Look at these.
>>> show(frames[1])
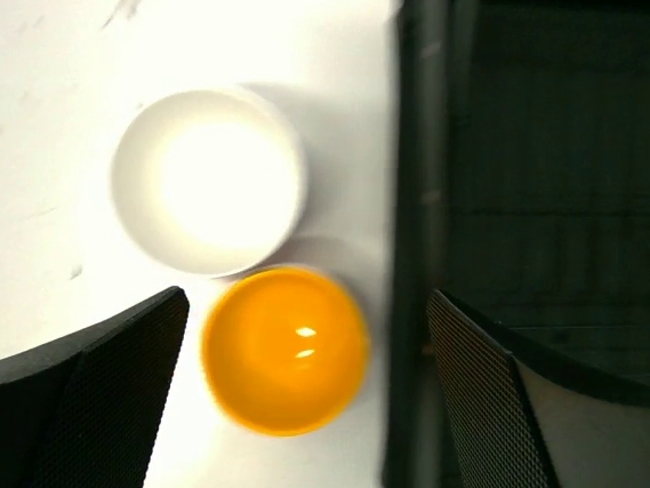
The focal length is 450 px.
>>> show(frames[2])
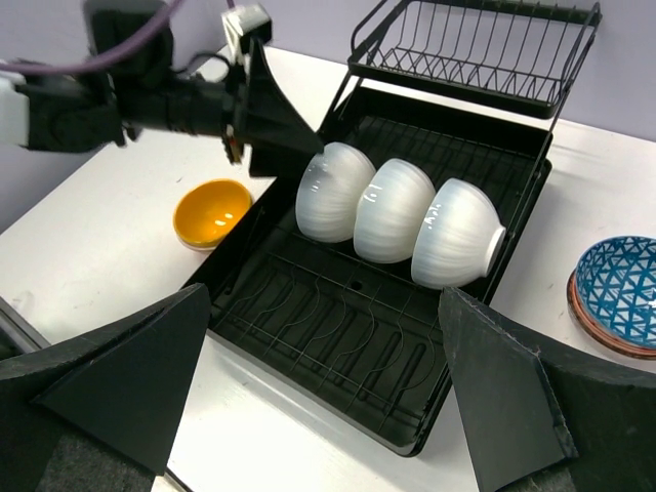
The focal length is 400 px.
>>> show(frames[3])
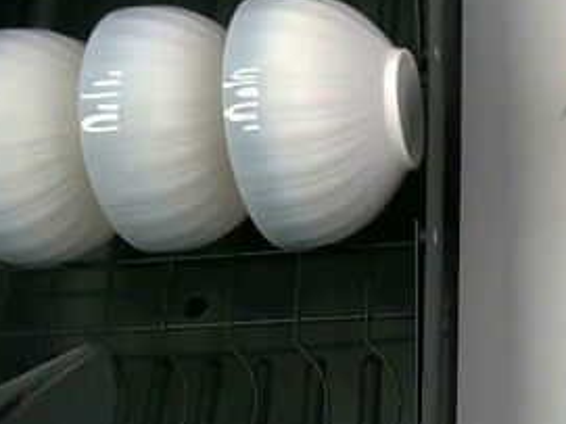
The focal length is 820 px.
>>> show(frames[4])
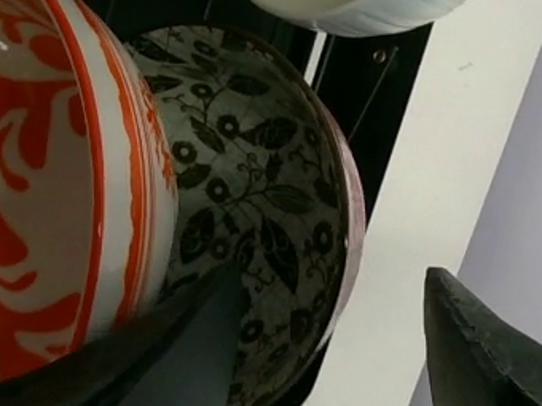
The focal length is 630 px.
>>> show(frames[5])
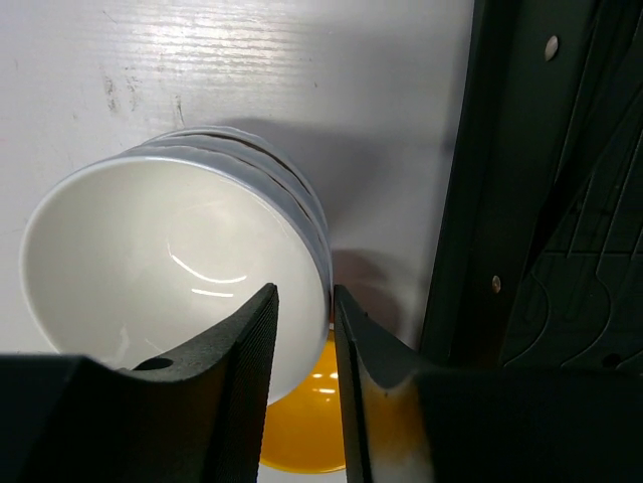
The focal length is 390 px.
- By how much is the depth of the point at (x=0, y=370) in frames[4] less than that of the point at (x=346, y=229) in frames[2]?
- 292 millimetres
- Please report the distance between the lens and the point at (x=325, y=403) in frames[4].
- 490 millimetres
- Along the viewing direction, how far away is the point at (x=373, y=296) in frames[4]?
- 487 millimetres
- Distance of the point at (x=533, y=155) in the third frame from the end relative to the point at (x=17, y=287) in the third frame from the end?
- 309 millimetres
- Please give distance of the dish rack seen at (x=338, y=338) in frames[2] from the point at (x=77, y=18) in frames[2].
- 735 millimetres
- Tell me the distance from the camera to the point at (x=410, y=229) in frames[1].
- 315 millimetres
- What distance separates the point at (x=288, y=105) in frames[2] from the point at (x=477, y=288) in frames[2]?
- 266 millimetres
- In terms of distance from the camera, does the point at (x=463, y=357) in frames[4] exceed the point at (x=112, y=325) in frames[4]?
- no
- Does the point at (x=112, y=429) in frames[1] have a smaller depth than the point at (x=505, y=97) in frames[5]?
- yes
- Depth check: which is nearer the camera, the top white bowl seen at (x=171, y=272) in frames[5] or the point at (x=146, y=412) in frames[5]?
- the point at (x=146, y=412) in frames[5]
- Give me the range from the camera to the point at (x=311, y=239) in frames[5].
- 143 millimetres
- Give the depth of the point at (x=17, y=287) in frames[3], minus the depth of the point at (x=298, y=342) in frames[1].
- 168 millimetres
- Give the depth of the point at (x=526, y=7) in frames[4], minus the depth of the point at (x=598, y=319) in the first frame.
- 145 millimetres
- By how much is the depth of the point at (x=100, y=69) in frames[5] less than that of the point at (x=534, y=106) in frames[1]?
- 132 millimetres
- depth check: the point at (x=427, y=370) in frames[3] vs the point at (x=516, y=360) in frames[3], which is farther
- the point at (x=516, y=360) in frames[3]
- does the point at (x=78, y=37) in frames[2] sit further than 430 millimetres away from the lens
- yes
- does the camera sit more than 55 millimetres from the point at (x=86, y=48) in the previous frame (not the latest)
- yes
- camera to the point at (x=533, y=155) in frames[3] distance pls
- 455 millimetres
